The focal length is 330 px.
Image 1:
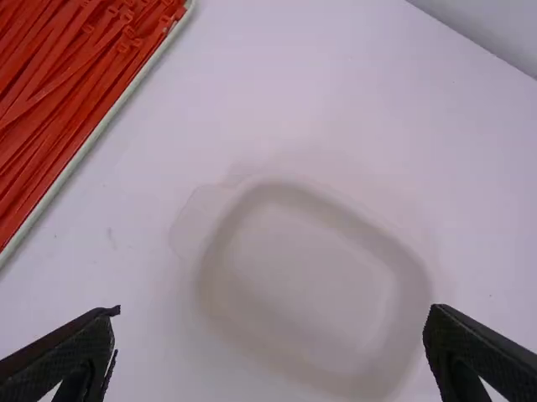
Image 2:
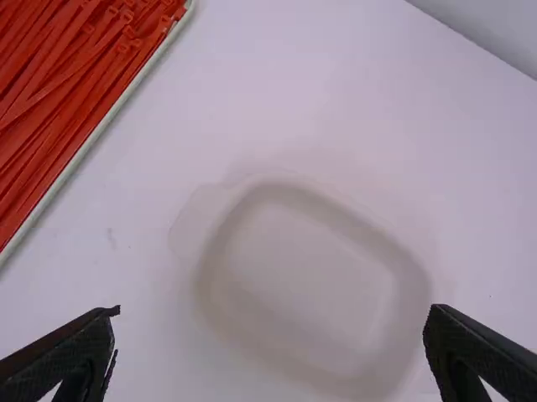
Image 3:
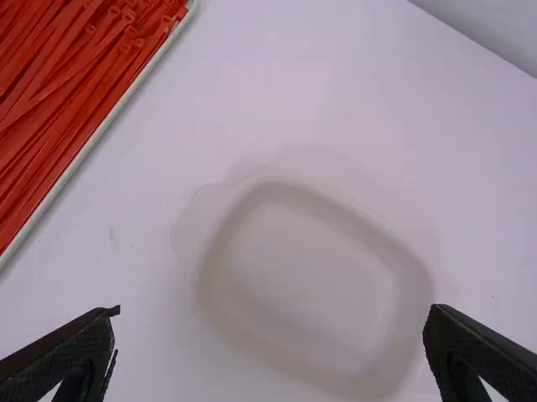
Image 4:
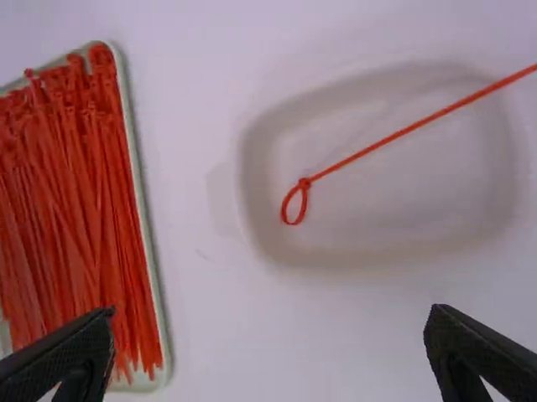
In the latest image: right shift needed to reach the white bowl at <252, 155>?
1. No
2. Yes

1

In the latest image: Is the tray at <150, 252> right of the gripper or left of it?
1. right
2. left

2

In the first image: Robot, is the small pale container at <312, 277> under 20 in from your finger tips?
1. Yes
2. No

1

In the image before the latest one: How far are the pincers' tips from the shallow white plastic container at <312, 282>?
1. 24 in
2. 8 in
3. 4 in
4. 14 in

2

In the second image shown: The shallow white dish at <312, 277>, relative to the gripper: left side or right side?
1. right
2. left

1

